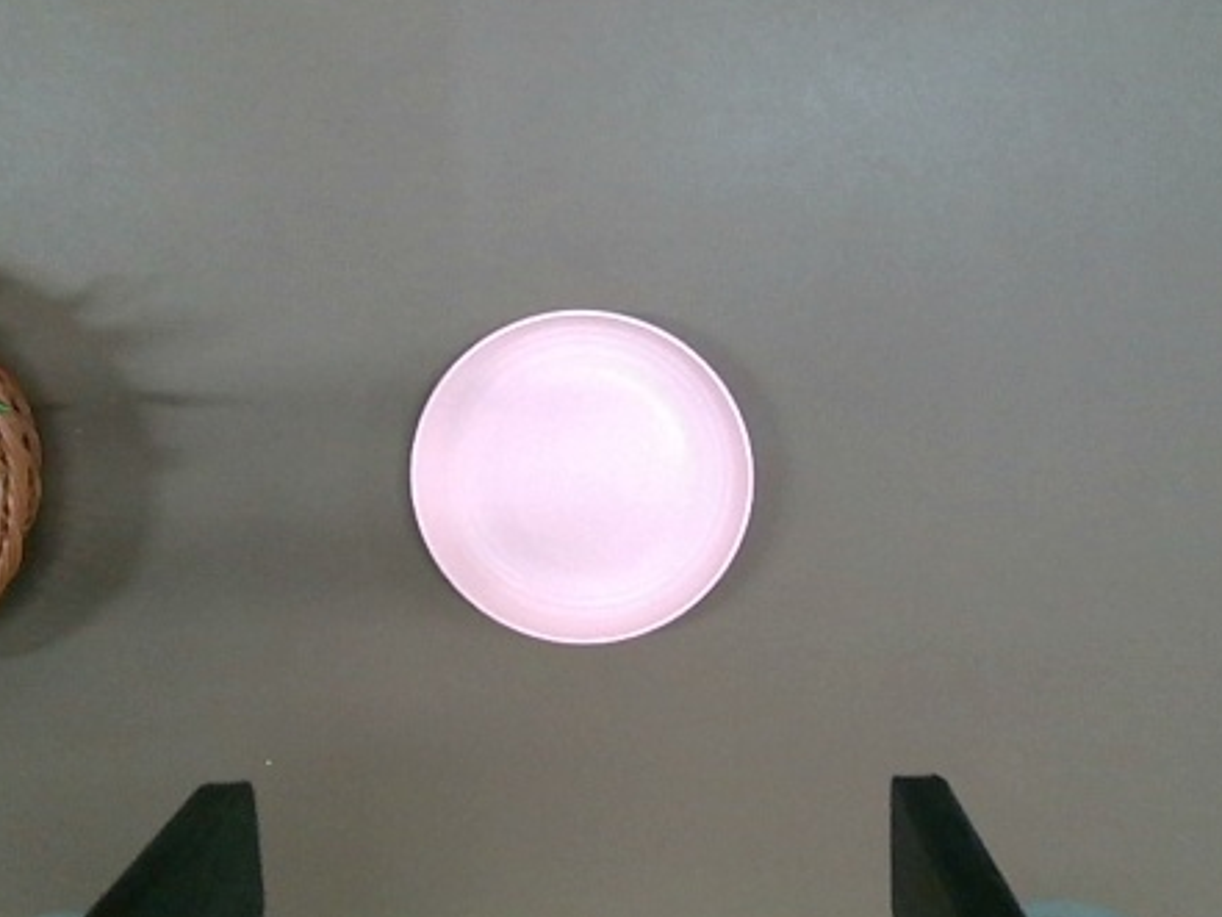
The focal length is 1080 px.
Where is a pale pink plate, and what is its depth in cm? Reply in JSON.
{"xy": [583, 477], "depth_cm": 63.3}
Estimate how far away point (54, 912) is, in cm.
69.4
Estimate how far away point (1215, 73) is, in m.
0.598
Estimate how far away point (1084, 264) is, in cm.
61.7
